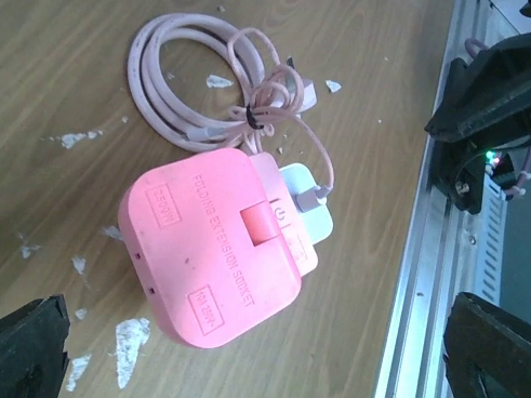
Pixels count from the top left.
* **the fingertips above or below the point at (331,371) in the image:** above
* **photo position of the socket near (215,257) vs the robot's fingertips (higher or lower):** higher
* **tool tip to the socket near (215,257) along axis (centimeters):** 5
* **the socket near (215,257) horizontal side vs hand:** left
